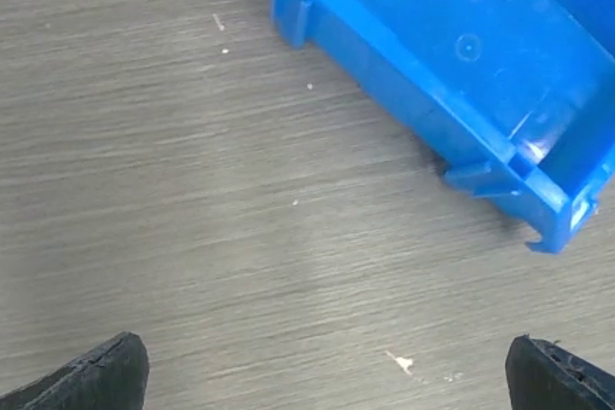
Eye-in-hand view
Find the left/right offset of the blue bin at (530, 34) relative to the tips of the gripper.
(A) left: 0.124 m
(B) right: 0.124 m

(B)

Still short of the blue bin after the jaws advance 0.6 m straight ahead?
(A) No
(B) Yes

(A)

